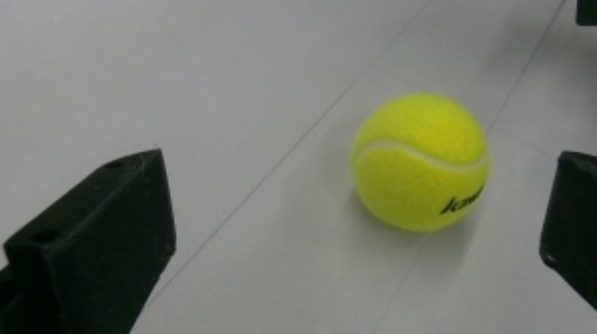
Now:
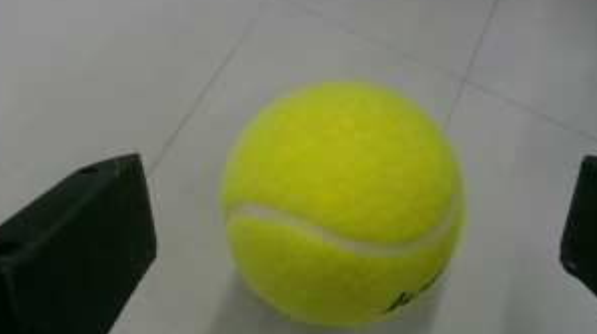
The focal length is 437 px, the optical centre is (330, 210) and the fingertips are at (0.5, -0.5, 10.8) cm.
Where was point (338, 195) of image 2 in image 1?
[427, 134]
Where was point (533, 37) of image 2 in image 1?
[540, 106]
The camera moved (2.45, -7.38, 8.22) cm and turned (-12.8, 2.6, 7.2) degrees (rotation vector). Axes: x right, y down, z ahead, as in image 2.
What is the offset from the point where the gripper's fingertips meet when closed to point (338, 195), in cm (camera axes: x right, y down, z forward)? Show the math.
Match in image 1: (427, 134)
Lens distortion: small
With the camera's turn undone = (427, 134) rotated by (12.8, -2.6, -7.2) degrees = (395, 18)
Parallax in y = 18 - 195 = -177 px
Pixels from centre = 18 - 210 = -192 px
Depth = (focal length * move down - pixels from centre * move ahead) / parallax = (437 * (-7.38) - (-192) * 8.22) / (-177) = (-3225.06 - (-1578.24)) / (-177) = -1646.82 / (-177) = 9.3 cm
Right of the camera = (x - centre x) * depth / focal length = (338 - 330) * 9.3 / 437 = 0.2 cm
Down from the camera = (y - centre y) * depth / focal length = (195 - 210) * 9.3 / 437 = -0.3 cm
From the fingertips = (right, down, depth) - fingertips = (0.2, -0.3, 9.3) - (0.5, -0.5, 10.8) = (-0.3, 0.2, -1.5) cm
Between the fingers? yes
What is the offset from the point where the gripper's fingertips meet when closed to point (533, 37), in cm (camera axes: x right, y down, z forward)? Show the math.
Match in image 1: (540, 106)
Lens distortion: small
With the camera's turn undone = (540, 106) rotated by (12.8, -2.6, -7.2) degrees = (512, -28)
Parallax in y = -28 - 37 = -65 px
Pixels from centre = -28 - 210 = -238 px
Depth = (focal length * move down - pixels from centre * move ahead) / parallax = (437 * (-7.38) - (-238) * 8.22) / (-65) = (-3225.06 - (-1956.36)) / (-65) = -1268.7 / (-65) = 19.5 cm
Right of the camera: about 9.2 cm
Down from the camera: about -7.8 cm
From the fingertips = (right, down, depth) - fingertips = (9.2, -7.8, 19.5) - (0.5, -0.5, 10.8) = (8.7, -7.3, 8.7) cm
Between the fingers? no
